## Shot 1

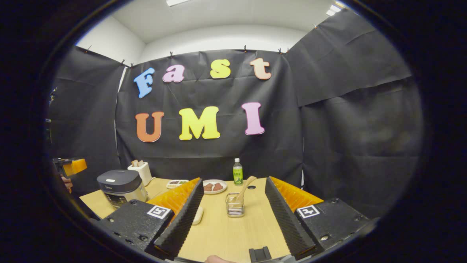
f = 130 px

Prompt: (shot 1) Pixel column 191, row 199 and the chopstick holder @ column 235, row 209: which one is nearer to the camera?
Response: pixel column 191, row 199

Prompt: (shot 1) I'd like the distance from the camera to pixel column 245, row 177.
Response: 99.9 centimetres

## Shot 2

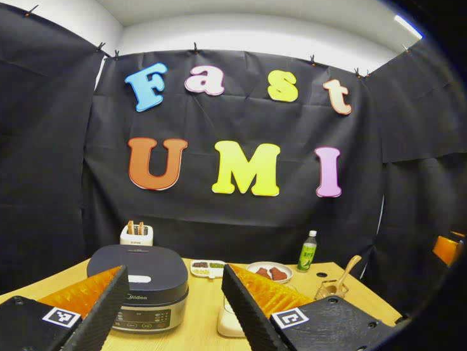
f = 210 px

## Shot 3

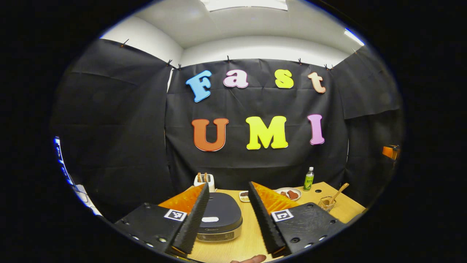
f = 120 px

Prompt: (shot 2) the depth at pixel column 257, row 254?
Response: 96.6 centimetres

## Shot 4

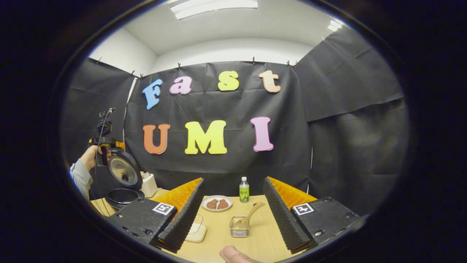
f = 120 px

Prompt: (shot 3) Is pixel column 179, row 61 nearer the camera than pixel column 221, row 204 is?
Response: no

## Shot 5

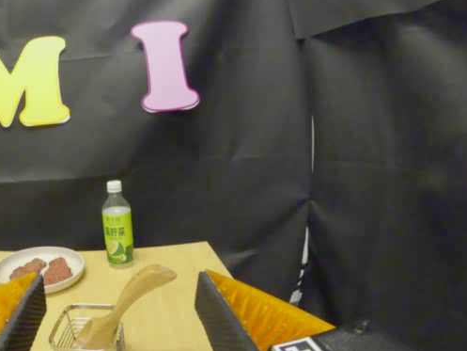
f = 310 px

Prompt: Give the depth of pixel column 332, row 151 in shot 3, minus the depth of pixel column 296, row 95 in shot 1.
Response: -23.5 centimetres

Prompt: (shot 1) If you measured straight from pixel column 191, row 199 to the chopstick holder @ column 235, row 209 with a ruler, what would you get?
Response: 42.9 centimetres

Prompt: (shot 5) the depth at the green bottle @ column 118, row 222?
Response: 55.2 centimetres

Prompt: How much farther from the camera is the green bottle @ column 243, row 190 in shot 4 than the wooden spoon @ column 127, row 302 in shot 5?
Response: 34.4 centimetres

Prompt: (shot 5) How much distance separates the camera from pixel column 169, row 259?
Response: 63.3 centimetres

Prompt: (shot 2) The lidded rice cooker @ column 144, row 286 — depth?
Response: 25.7 centimetres

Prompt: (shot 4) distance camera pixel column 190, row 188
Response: 11.6 centimetres

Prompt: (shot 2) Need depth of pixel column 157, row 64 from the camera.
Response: 97.7 centimetres

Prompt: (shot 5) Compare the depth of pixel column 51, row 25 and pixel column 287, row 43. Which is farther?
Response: pixel column 287, row 43

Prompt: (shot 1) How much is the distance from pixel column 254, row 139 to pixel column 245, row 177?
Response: 38.0 centimetres

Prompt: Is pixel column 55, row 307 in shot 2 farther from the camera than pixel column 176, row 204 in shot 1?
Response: no

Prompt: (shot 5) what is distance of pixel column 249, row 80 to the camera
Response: 85.0 centimetres

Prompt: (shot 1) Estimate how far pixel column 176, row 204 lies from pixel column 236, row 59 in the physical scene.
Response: 128.8 centimetres

